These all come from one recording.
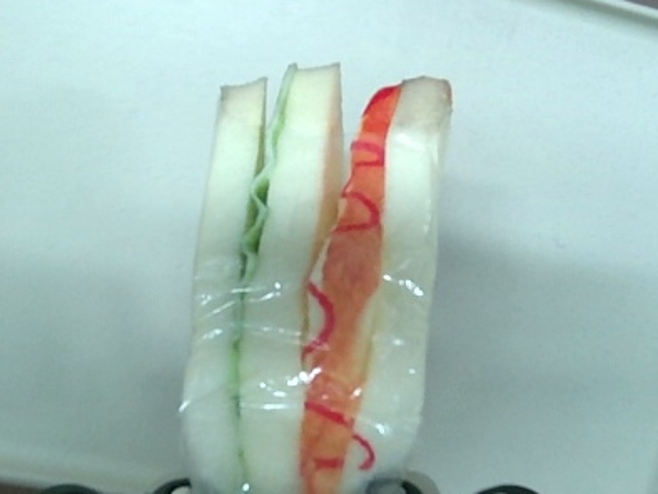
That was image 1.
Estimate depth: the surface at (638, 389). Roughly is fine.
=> 31 cm
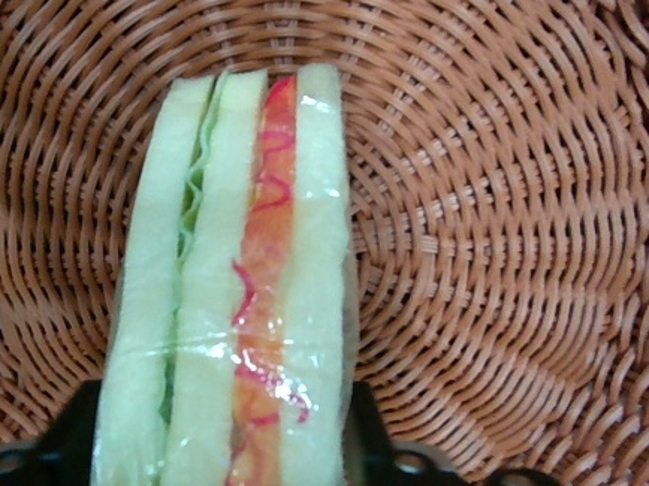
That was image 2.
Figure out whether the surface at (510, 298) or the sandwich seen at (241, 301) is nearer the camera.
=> The sandwich seen at (241, 301)
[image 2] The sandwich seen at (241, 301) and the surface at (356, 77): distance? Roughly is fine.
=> 8 cm
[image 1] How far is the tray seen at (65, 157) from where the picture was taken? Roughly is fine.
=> 28 cm
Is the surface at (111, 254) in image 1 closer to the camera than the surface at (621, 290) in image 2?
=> No
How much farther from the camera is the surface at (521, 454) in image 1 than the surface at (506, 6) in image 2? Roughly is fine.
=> 15 cm
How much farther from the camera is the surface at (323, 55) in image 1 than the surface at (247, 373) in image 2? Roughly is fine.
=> 16 cm
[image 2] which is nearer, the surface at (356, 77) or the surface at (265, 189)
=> The surface at (265, 189)
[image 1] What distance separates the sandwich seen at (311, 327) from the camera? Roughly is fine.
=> 11 cm
